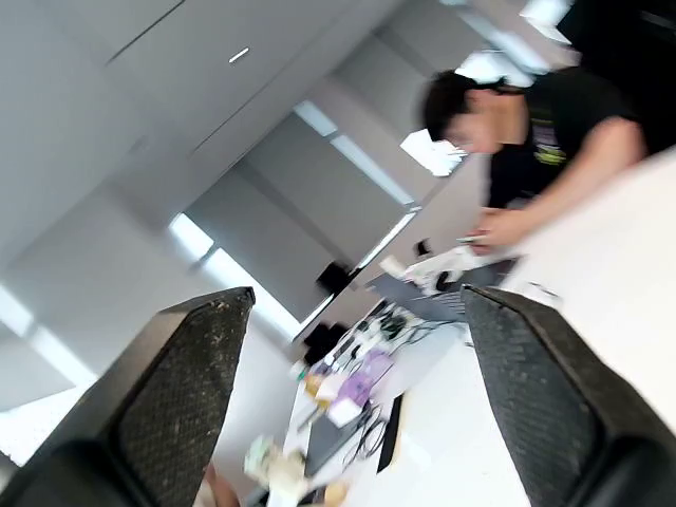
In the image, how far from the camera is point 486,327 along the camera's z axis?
0.084m

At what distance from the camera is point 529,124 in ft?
2.946

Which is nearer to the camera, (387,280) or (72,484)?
(72,484)

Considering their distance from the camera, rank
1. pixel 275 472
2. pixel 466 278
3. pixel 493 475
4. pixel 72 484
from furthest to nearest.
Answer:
1. pixel 466 278
2. pixel 275 472
3. pixel 493 475
4. pixel 72 484

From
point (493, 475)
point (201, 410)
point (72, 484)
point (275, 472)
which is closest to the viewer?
point (72, 484)

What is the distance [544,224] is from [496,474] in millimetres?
675

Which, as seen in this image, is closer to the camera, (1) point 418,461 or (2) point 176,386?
(2) point 176,386

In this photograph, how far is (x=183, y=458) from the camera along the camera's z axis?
0.063 m

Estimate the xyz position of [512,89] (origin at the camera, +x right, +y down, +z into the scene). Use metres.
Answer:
(0.469, -0.532, 0.923)

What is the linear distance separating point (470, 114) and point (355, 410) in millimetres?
847

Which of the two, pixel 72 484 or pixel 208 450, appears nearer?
pixel 72 484

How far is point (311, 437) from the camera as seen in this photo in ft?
3.211

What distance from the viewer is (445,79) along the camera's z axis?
88.0 cm

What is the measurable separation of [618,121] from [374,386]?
0.868m

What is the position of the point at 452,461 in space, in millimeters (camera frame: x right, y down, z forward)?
(148, 268, 462)

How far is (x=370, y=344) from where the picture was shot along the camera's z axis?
1.245m

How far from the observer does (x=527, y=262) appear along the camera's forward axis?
30.37 inches

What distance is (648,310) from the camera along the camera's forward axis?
0.389 metres

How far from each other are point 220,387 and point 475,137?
1.007m

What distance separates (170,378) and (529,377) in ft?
0.228

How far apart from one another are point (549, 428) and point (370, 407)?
83.2cm

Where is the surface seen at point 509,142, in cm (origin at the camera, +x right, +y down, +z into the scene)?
(46.4, -38.5, 93.3)

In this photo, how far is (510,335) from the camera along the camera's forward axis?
2.81 inches
